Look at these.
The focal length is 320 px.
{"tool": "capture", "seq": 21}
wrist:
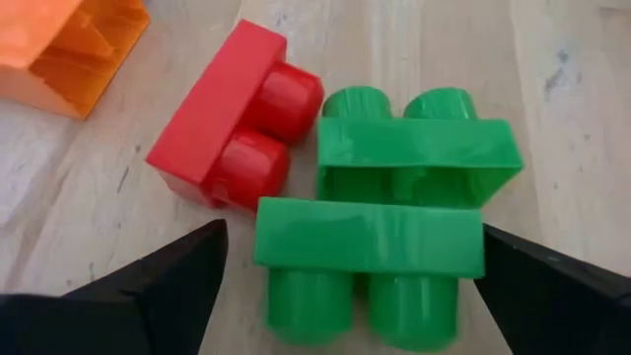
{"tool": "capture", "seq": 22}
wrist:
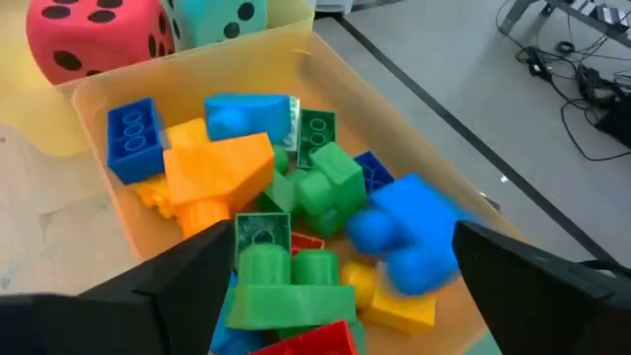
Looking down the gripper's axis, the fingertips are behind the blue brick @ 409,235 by 0.068 meters.
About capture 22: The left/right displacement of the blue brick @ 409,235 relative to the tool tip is 0.043 meters right.
